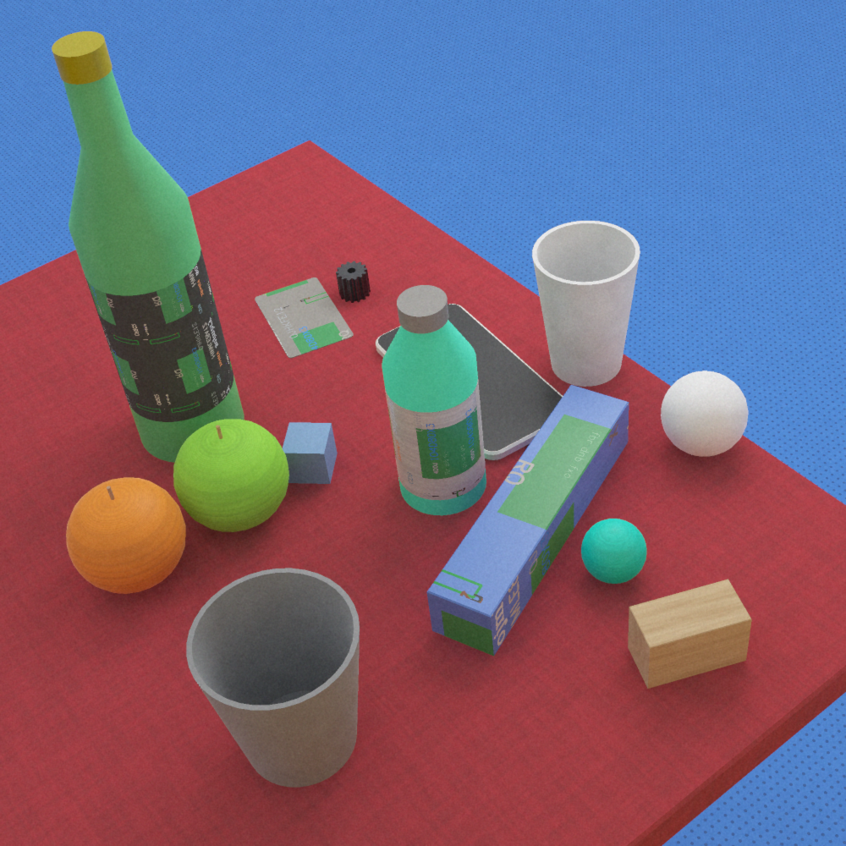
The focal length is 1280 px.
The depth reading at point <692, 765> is 27.5 in.
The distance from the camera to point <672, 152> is 89.2 in.
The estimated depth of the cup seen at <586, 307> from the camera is 34.0 in.
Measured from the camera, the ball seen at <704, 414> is 32.5 in away.
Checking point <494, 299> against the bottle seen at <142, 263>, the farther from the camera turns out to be point <494, 299>.
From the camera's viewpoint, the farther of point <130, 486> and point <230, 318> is point <230, 318>.
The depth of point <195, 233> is 32.2 in.
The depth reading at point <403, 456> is 32.4 in.
